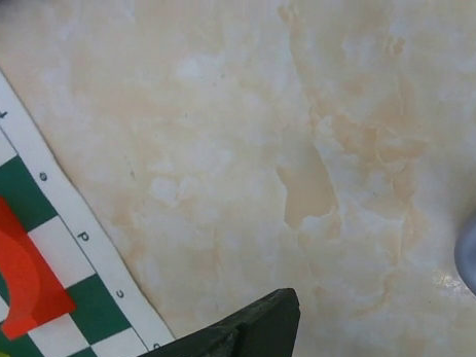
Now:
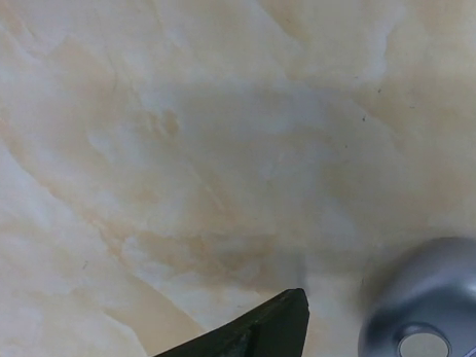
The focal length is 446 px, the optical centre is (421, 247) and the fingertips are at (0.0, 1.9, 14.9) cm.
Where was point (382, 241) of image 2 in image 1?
out of view
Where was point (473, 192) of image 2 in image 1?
out of view
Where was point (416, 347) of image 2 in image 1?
out of view
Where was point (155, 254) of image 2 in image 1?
[337, 133]
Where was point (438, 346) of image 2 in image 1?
out of view
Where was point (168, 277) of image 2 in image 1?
[336, 153]
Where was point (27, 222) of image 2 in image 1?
[267, 86]
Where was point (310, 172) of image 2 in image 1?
[472, 104]
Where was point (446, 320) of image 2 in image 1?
out of view
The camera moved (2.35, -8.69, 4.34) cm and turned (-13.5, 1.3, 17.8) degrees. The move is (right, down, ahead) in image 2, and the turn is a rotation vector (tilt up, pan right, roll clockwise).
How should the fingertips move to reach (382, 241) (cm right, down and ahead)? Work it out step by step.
Same point in image 1: out of view, so can't triangulate
Estimated depth ≈ 14.4 cm
Right of the camera = (x − centre x) × depth ÷ focal length = (382 − 421) × 14.4 ÷ 446 = -1.3 cm
Down from the camera = (y − centre y) × depth ÷ focal length = (241 − 247) × 14.4 ÷ 446 = -0.2 cm
Offset = (right, down, depth) − fingertips = (-1.3, -0.2, 14.4) − (0.0, 1.9, 14.9) = (-1.3, -2.1, -0.5) cm
Between the fingers? maybe
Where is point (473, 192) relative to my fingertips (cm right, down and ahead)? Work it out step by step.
Same point in image 1: out of view, so can't triangulate
Estimated depth ≈ 13.4 cm
Right of the camera = (x − centre x) × depth ÷ focal length = (473 − 421) × 13.4 ÷ 446 = 1.6 cm
Down from the camera = (y − centre y) × depth ÷ focal length = (192 − 247) × 13.4 ÷ 446 = -1.7 cm
Offset = (right, down, depth) − fingertips = (1.6, -1.7, 13.4) − (0.0, 1.9, 14.9) = (1.6, -3.6, -1.5) cm
Between the fingers? no
